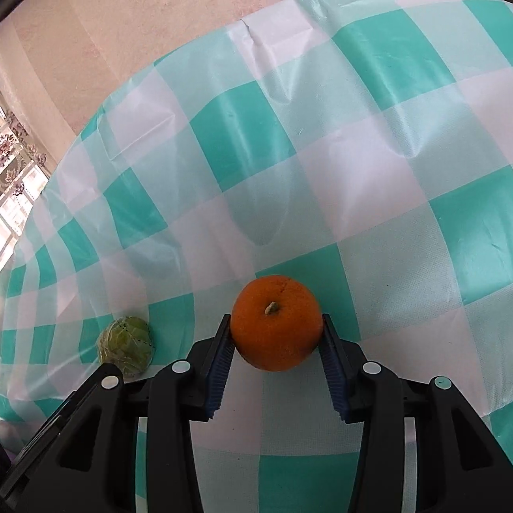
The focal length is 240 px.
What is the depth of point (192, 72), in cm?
11.6
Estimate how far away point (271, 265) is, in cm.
15.5
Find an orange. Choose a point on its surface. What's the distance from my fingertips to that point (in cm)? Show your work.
Where the fingertips would meet: pixel (278, 328), depth ≈ 12.9 cm
Orange: pixel (275, 316), depth ≈ 10.0 cm
Forward = object depth - fingertip depth = 10.0 - 12.9 = -2.9 cm
Right of the fingertips ≈ -0.2 cm
Down from the fingertips ≈ -1.4 cm
Distance = √(forward² + right² + down²) = √((-2.9)² + (-0.2)² + (-1.4)²) = 3.2 cm
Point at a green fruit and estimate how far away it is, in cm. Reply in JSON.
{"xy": [124, 344], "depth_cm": 15.3}
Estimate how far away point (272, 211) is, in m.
0.147
